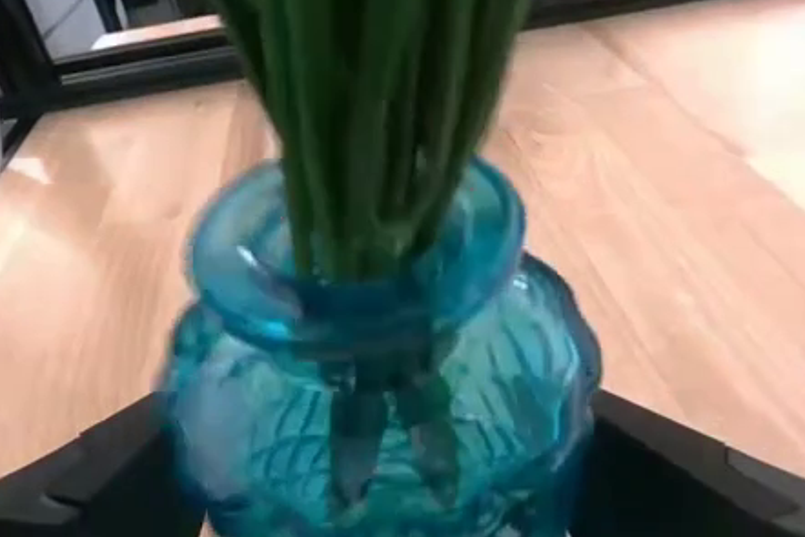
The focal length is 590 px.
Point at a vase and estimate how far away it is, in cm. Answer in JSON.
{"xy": [379, 415], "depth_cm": 6.9}
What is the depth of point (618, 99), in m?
0.340
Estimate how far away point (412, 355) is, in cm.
6.7
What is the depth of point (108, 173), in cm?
36.7
